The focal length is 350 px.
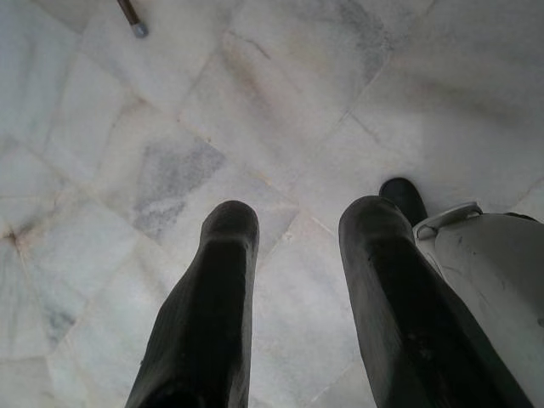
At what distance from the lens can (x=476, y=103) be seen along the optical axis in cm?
54.3

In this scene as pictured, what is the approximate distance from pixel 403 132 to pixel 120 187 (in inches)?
21.59

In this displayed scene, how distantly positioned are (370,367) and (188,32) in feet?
2.225

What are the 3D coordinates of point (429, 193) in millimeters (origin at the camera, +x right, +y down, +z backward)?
(252, -17, -575)

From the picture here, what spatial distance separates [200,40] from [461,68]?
0.439 metres

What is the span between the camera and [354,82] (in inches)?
22.79

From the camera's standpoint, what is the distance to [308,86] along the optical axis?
0.596 meters

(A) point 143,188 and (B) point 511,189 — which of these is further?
(A) point 143,188

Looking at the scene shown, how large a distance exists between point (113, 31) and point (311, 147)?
442mm

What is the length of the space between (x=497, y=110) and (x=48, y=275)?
94.7cm

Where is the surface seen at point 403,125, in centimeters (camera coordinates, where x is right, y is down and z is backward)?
(20.7, -12.7, -57.0)

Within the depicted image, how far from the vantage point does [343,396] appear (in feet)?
2.165

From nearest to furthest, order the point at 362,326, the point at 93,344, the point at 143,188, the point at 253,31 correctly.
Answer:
the point at 362,326, the point at 253,31, the point at 143,188, the point at 93,344

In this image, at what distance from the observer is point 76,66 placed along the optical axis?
70.3cm

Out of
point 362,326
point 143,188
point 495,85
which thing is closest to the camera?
point 362,326

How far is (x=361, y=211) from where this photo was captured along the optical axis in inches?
3.62

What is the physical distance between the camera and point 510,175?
0.547 m

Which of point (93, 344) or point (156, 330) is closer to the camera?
point (156, 330)

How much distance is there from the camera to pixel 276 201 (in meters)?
0.636

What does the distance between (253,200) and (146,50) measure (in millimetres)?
346

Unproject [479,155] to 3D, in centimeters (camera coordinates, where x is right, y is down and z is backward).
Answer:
(32.1, -7.6, -55.2)

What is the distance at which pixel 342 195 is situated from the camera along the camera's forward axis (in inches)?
23.92

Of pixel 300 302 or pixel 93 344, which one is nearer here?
pixel 300 302
